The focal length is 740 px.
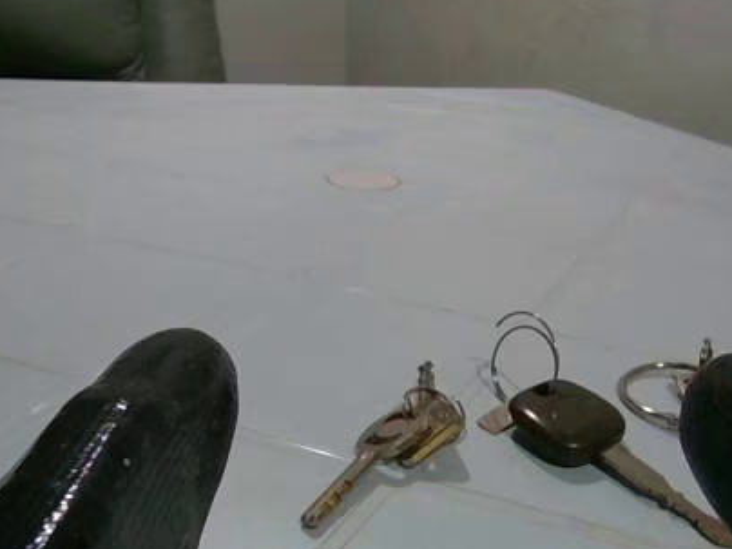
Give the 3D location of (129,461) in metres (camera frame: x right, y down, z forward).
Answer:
(-0.022, 0.018, 0.070)

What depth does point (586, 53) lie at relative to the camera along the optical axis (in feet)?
3.393

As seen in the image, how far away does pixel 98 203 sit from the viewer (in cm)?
43.9

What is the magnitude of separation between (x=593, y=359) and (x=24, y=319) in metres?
0.228

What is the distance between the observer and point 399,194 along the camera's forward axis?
1.598ft

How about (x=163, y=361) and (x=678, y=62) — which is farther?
(x=678, y=62)

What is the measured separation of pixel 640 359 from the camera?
0.947 feet

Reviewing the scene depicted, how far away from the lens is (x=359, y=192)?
1.598 ft

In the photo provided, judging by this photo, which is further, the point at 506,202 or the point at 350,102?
the point at 350,102

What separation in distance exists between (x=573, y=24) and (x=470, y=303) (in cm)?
85.0

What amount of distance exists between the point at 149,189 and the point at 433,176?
195mm

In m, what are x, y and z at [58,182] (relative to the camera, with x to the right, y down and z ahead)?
(-0.191, -0.057, 0.476)

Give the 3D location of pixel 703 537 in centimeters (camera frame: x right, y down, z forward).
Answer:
(9.5, 7.4, 19.8)

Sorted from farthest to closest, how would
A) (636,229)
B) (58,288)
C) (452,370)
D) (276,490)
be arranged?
(636,229), (58,288), (452,370), (276,490)

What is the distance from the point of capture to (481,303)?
0.332 metres

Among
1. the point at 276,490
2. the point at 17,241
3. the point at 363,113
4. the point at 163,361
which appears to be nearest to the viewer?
the point at 163,361

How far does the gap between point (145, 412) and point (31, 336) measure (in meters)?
0.239

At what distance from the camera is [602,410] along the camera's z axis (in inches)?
9.30

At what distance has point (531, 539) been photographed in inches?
7.74

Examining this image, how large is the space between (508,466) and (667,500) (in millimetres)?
48

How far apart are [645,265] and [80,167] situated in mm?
368

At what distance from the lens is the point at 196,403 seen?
8.7cm

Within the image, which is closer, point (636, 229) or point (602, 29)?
point (636, 229)
